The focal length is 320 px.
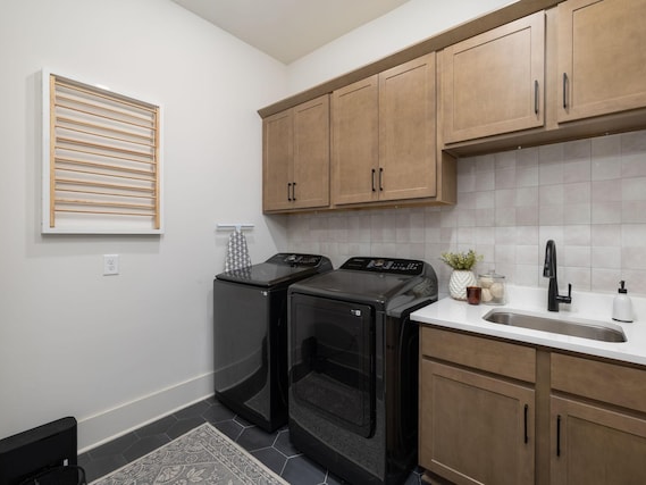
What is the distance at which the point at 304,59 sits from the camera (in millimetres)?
2926

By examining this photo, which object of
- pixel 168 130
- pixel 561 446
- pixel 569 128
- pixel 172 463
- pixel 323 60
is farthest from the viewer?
pixel 323 60

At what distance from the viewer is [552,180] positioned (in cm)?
169

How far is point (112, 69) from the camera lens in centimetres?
197

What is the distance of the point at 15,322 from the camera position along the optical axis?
1.67m

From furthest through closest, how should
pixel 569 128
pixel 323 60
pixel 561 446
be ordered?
pixel 323 60 → pixel 569 128 → pixel 561 446

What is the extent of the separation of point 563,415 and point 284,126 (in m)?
2.46

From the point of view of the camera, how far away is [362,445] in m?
1.57

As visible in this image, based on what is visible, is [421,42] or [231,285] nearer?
[421,42]

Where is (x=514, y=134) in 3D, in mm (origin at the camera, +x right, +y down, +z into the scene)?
(934, -523, 1519)

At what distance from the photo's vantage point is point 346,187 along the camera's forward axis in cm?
218

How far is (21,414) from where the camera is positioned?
5.51ft

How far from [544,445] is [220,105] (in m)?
2.83

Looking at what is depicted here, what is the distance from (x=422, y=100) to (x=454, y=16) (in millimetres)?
714

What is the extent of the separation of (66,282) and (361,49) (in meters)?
2.56

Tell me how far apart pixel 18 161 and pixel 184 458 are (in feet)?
5.91

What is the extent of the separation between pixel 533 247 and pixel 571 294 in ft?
1.00

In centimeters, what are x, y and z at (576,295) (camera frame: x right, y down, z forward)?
(132, 28, 161)

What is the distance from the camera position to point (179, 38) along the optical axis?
2278mm

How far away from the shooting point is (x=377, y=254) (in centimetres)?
243

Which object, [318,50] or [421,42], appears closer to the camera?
[421,42]

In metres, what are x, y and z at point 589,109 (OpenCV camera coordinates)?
(1.13, -0.56, 1.32)
